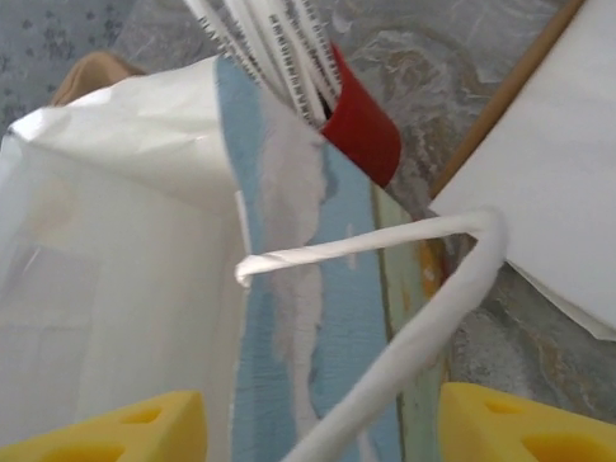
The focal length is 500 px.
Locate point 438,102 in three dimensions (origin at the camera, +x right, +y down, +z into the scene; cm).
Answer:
(10.8, -10.7, 40.7)

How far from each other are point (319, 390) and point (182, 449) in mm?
97

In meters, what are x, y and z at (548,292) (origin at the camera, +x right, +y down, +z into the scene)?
(0.144, 0.037, 0.294)

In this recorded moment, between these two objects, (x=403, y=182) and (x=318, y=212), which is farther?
(x=403, y=182)

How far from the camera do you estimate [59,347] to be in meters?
0.215

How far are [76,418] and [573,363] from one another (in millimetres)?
288

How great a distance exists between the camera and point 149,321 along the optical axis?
251mm

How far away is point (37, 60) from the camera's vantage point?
66.4cm

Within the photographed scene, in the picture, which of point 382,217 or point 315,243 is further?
point 382,217

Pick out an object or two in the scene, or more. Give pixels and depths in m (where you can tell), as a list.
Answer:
- red holder (358, 126): 0.342 m
- white twisted handle (431, 312)

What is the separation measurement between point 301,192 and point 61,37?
64.4cm

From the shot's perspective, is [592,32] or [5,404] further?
[592,32]

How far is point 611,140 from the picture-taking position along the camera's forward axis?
295 millimetres

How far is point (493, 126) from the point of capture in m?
0.332

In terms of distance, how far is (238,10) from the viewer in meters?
0.332

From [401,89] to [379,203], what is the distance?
8.05 inches

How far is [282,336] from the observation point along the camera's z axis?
155 mm

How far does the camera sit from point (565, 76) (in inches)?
12.57
